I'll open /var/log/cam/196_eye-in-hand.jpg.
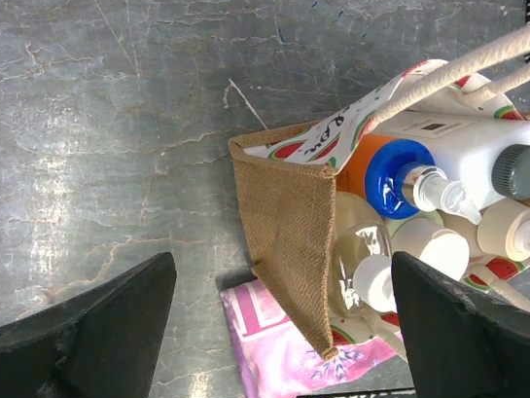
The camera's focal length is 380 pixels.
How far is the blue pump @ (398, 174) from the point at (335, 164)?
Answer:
around 0.044 metres
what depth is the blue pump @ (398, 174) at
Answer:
around 0.241 metres
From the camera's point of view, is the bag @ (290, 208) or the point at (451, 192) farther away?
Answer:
the bag @ (290, 208)
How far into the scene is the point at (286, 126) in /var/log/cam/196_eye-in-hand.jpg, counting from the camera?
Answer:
around 0.358 metres
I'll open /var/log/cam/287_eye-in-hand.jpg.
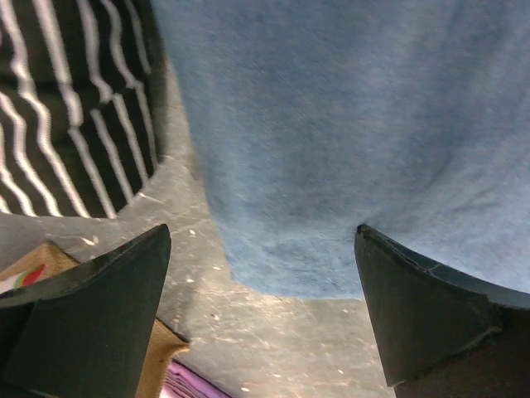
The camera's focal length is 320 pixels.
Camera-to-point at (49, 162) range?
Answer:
around 0.107 metres
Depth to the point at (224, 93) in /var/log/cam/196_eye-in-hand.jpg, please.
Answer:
around 0.336 metres
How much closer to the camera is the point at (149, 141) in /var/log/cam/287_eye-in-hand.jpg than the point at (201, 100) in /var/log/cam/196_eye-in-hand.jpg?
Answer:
0.199 metres
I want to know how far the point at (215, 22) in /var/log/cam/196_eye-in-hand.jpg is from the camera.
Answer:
around 0.321 metres
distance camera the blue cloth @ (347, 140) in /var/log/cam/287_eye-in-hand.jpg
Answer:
around 0.136 metres
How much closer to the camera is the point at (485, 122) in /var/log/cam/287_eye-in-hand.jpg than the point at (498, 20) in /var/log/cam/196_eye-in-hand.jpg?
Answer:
0.288 metres
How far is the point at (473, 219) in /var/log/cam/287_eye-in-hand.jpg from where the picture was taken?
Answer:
around 0.152 metres
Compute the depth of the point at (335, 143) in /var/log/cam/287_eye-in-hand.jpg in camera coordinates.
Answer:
around 0.138 metres
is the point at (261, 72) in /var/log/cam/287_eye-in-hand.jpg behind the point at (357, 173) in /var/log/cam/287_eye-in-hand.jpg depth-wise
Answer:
no
